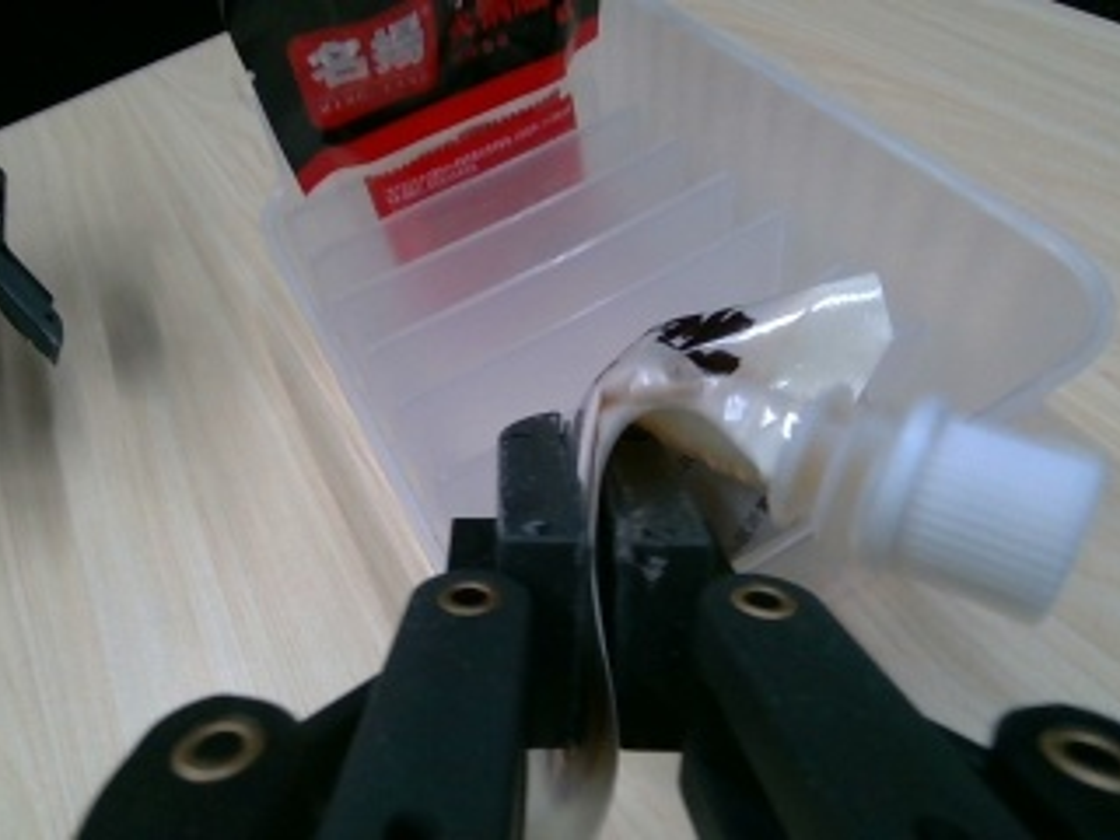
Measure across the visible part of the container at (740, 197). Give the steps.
True span ≈ 17.5 cm
Edge pixels: (319, 337), (949, 172)
Span in pixels = √((949 - 319)² + (337 - 172)²) = 651 px
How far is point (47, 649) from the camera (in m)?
0.246
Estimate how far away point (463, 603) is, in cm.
7.0
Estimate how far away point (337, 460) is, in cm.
27.1
